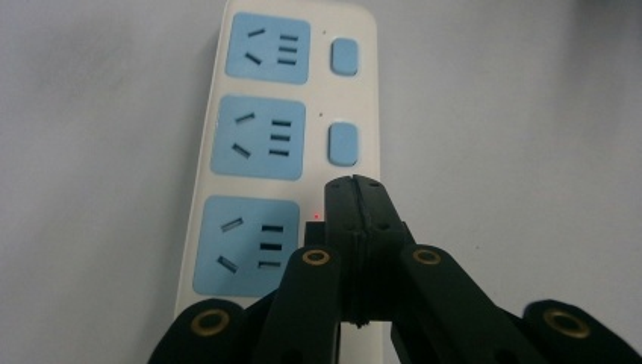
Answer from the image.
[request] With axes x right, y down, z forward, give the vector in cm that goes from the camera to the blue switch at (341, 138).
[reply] [0.8, -1.8, 13.5]
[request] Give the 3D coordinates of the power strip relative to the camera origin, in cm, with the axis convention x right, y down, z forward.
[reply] [-1.2, -2.1, 13.3]
